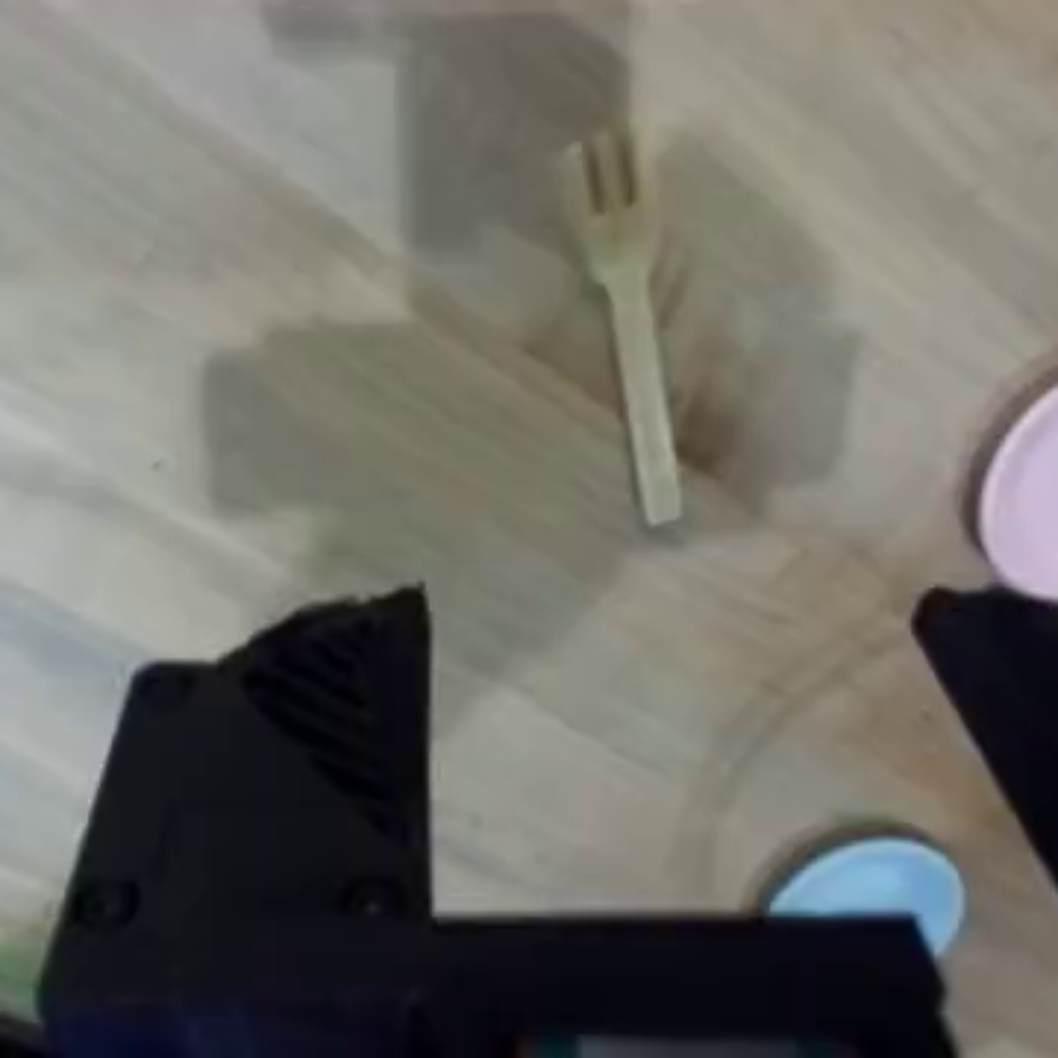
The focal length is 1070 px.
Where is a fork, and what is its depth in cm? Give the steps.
Position in the image: (601, 171)
Edge pixels: (596, 137), (681, 498)
Apparent size = √((681 − 596)² + (498 − 137)²) = 371 px
Real size ≈ 10.7 cm
Distance = focal length × real size / apparent size = 1070 × 10.7 / 371 = 30.9 cm
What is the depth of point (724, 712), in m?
0.362
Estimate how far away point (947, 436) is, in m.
0.331
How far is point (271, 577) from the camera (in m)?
0.319
